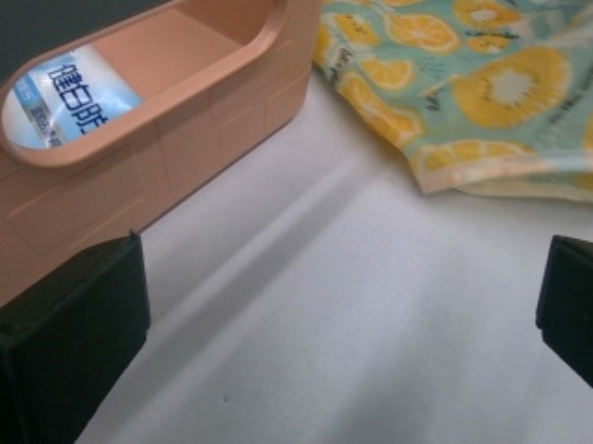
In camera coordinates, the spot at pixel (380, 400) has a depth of 0.119 m.
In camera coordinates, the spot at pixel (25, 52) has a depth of 0.073 m.
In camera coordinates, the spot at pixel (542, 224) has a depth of 0.162 m.
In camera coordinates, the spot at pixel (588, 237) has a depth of 0.160 m.
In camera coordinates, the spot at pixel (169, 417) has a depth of 0.112 m.
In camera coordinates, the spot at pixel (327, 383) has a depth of 0.121 m.
